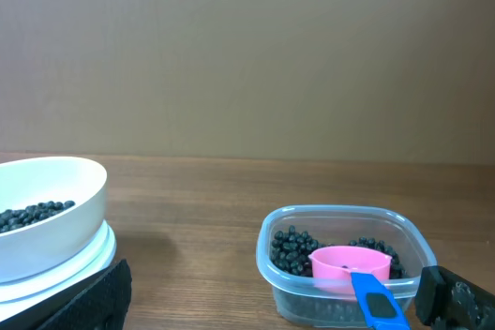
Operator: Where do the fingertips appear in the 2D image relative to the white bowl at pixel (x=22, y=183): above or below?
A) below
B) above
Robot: A
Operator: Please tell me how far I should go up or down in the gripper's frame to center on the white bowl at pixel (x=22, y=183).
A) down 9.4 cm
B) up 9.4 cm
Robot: A
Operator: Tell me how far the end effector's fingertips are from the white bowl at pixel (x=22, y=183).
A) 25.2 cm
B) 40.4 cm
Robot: B
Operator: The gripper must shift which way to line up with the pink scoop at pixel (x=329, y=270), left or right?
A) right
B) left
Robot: A
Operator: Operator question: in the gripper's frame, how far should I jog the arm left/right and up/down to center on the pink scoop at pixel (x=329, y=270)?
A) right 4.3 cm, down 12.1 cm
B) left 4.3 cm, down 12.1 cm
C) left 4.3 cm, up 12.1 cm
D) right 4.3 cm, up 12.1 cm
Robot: A
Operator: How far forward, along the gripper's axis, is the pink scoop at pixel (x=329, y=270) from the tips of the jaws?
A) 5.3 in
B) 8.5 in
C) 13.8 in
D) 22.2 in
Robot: A
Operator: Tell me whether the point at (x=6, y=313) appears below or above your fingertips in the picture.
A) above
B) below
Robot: B
